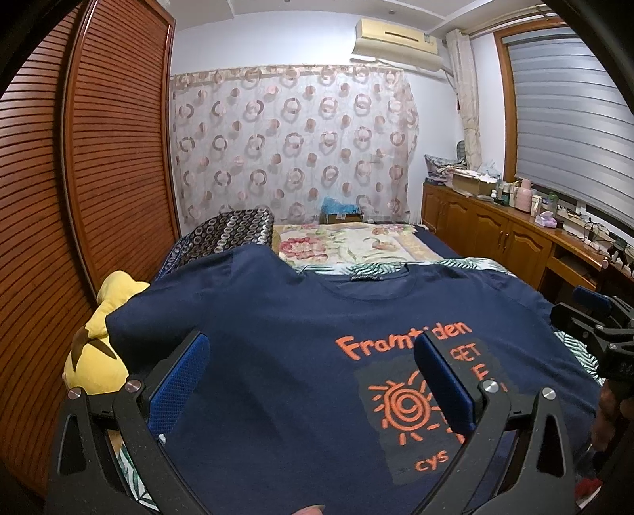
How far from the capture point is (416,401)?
204mm

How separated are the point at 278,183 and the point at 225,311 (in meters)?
1.941

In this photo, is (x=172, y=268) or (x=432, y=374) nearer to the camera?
(x=432, y=374)

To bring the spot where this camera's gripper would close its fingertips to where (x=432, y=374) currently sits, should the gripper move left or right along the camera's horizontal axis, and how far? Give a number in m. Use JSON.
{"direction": "right", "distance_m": 0.050}

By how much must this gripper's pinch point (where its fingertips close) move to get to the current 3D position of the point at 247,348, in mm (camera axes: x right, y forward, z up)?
(-64, 99, -46)

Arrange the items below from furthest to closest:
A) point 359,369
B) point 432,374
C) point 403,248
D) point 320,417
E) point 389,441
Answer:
point 403,248 > point 359,369 > point 320,417 > point 389,441 > point 432,374

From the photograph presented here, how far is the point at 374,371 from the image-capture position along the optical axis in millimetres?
244

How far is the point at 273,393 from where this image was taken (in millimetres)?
208

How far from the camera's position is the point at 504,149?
1377mm

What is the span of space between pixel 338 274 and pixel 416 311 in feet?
0.523

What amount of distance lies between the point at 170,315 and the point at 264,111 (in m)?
2.026

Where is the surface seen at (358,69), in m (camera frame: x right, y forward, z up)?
(0.415, 1.610, 1.729)

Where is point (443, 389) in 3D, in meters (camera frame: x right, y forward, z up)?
(0.050, 0.074, -0.046)

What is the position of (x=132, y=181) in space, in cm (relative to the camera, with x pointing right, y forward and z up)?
(-71.4, 74.2, 34.1)

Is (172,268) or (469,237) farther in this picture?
(469,237)

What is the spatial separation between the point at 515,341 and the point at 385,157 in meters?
2.069

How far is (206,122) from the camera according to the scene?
1.690 metres

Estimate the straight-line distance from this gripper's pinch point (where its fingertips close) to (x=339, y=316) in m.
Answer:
0.204

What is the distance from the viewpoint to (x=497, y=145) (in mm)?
1438

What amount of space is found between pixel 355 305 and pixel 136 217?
0.926 meters

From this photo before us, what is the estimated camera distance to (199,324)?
0.754 feet

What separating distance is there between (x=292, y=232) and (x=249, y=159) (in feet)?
3.034

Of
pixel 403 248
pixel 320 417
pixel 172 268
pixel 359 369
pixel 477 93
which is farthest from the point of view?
pixel 477 93

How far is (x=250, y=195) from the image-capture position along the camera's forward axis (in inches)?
79.89

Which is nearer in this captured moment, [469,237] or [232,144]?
[469,237]

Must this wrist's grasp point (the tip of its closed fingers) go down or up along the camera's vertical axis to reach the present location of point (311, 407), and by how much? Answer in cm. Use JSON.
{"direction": "down", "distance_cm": 9.7}

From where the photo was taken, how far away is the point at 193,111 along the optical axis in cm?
161.7
